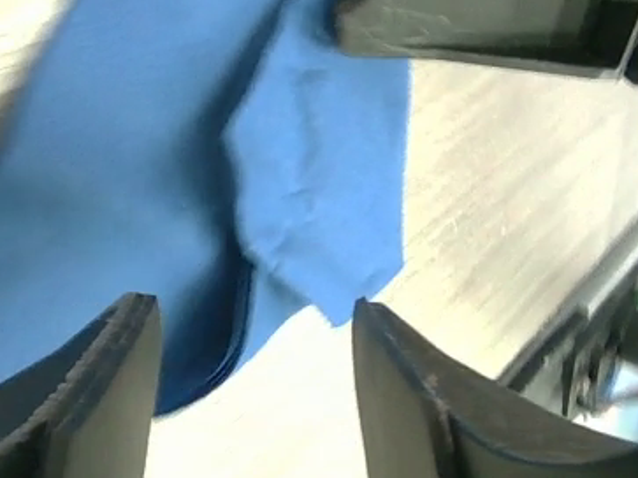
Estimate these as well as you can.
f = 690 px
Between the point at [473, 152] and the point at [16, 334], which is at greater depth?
point at [473, 152]
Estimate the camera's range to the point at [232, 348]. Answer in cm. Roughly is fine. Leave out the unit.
19
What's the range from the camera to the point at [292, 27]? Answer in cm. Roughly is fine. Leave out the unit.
19
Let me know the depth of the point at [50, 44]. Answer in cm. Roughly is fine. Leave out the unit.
14
